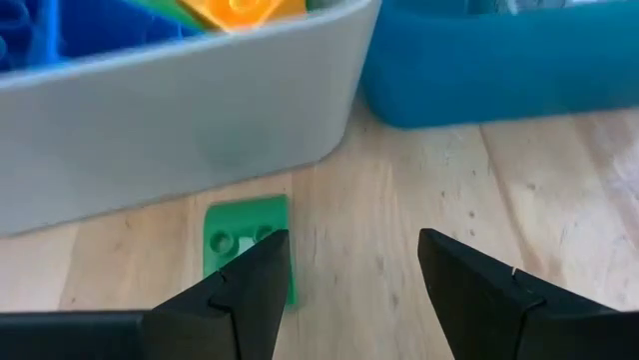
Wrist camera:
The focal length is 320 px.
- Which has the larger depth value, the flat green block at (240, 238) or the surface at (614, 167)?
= surface at (614, 167)
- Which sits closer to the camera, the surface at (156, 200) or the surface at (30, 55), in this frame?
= surface at (30, 55)
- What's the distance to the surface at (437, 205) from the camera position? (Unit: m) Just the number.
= 0.142
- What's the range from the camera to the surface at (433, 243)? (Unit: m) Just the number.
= 0.093
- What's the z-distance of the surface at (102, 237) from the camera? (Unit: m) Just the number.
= 0.138
